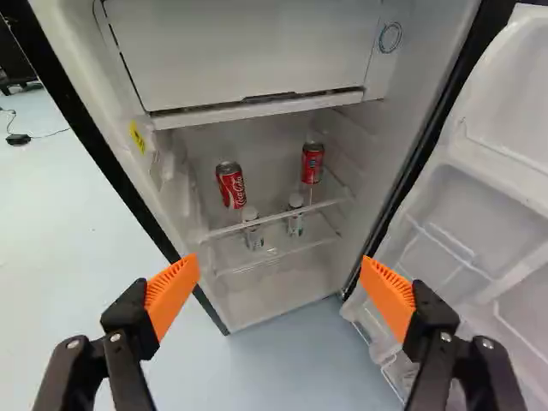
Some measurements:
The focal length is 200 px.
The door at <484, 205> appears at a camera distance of 9.8 inches.
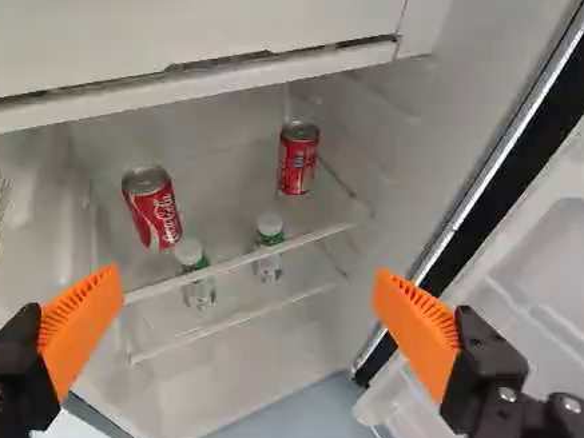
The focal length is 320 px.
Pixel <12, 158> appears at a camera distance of 9.4 inches.
